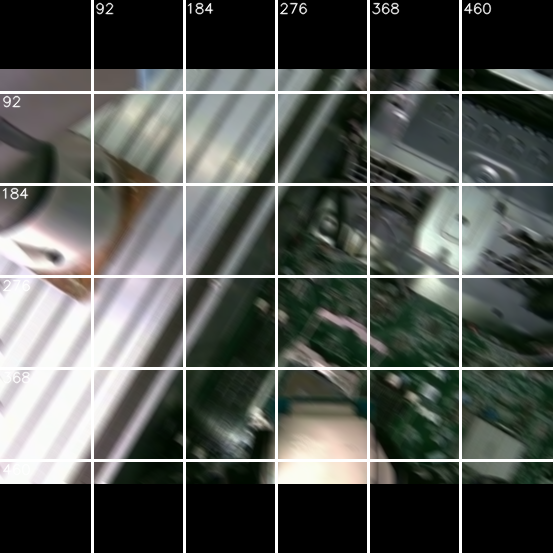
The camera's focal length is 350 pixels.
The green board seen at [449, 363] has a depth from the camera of 12.4 inches.
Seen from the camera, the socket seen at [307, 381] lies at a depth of 12.6 inches.
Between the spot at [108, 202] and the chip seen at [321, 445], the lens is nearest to the chip seen at [321, 445].
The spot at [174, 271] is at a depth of 14.7 inches.
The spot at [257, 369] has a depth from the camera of 12.9 inches.
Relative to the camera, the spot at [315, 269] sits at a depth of 13.1 inches.
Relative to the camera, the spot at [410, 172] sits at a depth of 10.4 inches.
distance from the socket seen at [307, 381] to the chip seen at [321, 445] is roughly 6.9 inches
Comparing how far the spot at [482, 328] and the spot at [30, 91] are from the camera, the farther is the spot at [482, 328].
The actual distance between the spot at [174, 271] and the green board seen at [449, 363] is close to 11.4 inches.
